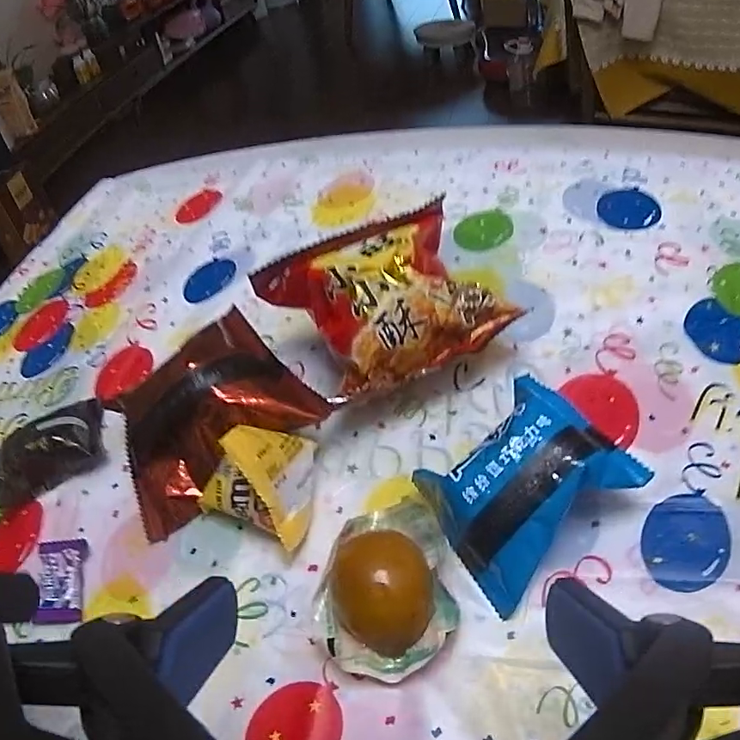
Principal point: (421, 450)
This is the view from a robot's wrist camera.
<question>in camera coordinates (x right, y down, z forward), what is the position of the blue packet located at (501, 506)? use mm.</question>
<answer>(38, 24, 227)</answer>
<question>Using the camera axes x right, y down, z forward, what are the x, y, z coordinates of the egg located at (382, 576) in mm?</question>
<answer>(-5, 48, 223)</answer>
